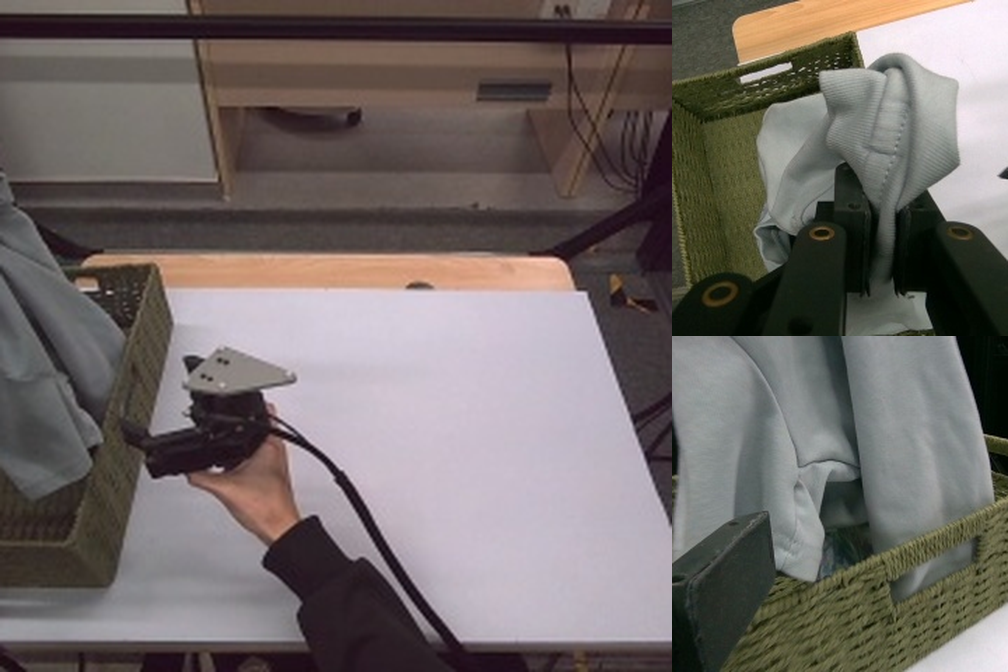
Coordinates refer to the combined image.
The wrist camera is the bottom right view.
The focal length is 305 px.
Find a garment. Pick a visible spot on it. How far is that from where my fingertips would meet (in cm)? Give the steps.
Where the fingertips would meet: pixel (909, 521), depth ~ 11.2 cm
Garment: pixel (905, 441), depth ~ 19.2 cm
Forward = object depth - fingertip depth = 19.2 - 11.2 = 8.0 cm
Right of the fingertips ~ 0.3 cm
Down from the fingertips ~ -4.6 cm
Distance = sqrt(forward**2 + right**2 + down**2) = sqrt(8.0**2 + 0.3**2 + (-4.6)**2) = 9.2 cm
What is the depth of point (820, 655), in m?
0.187
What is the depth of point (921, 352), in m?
0.182
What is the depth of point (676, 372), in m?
0.141
